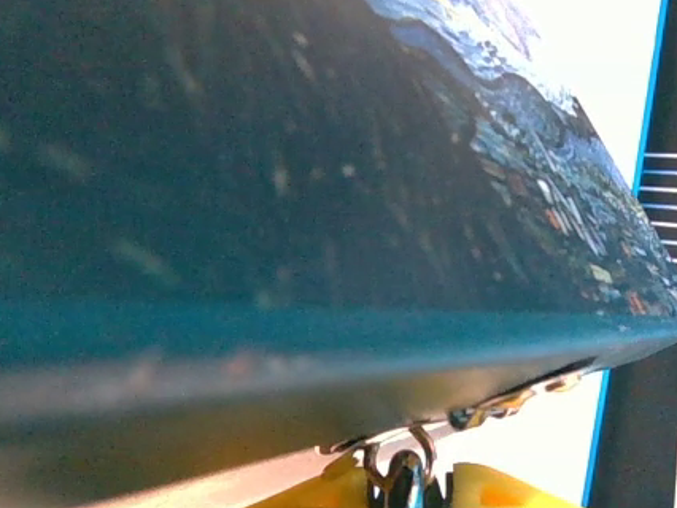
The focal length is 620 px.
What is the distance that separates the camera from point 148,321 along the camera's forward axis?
0.144 feet

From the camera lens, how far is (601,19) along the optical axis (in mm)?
448

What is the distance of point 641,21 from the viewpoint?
53.8cm

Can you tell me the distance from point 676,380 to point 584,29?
0.367 metres

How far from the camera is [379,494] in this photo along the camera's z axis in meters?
0.077

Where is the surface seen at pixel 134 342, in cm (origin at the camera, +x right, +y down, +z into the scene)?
(-1.4, 0.6, 4.3)

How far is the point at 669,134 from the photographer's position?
625mm

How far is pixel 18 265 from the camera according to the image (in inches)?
1.59

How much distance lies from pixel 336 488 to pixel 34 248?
0.054m

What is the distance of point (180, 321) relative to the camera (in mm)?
45

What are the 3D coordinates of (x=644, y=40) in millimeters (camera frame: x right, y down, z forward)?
(285, -200, 554)

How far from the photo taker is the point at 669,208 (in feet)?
2.011

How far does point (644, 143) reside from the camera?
626 mm

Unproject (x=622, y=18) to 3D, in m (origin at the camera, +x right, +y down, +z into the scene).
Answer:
(0.232, -0.193, 0.488)
